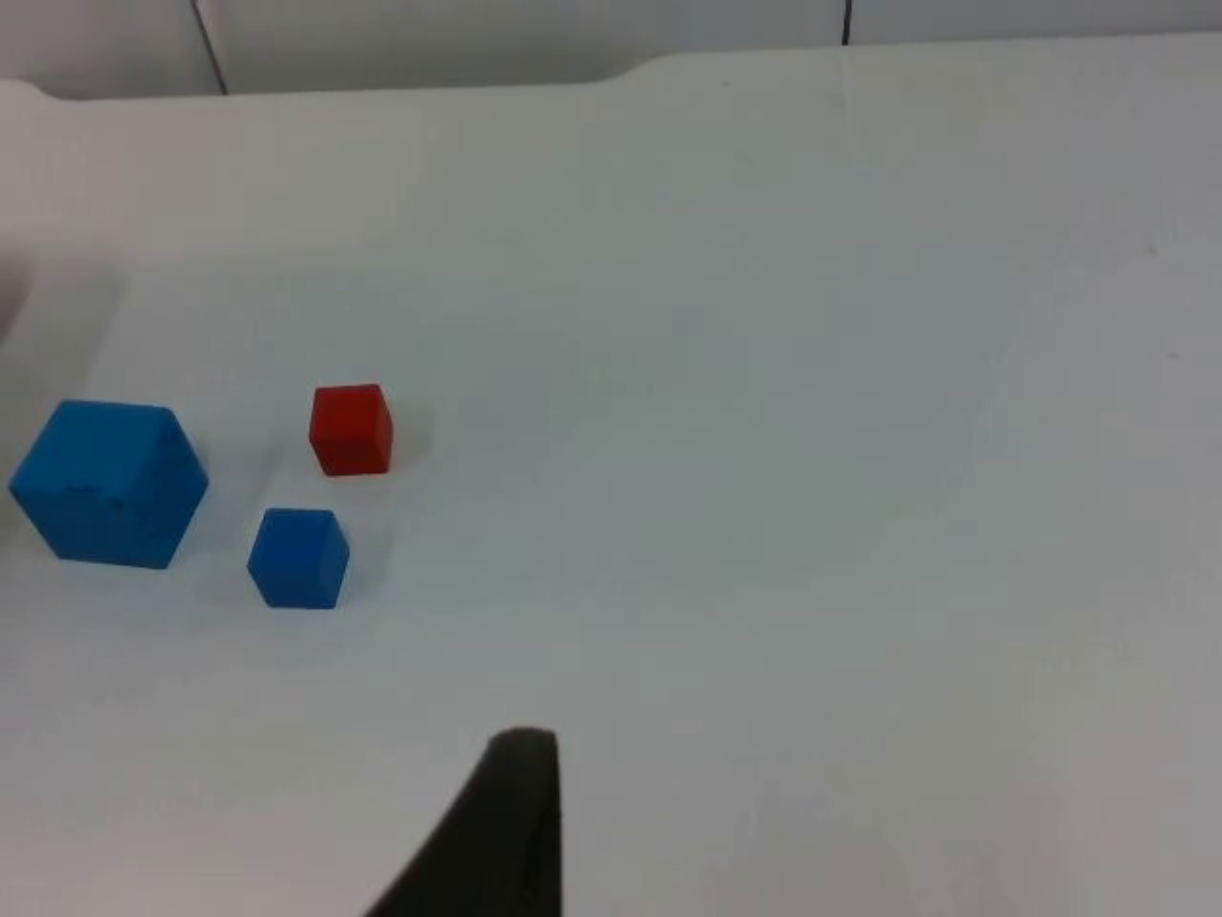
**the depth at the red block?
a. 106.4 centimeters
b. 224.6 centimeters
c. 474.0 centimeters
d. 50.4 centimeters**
d.

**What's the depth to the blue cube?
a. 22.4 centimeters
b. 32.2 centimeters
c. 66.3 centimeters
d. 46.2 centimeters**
d.

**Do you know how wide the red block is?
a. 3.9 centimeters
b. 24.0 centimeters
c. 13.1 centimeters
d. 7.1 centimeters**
a.

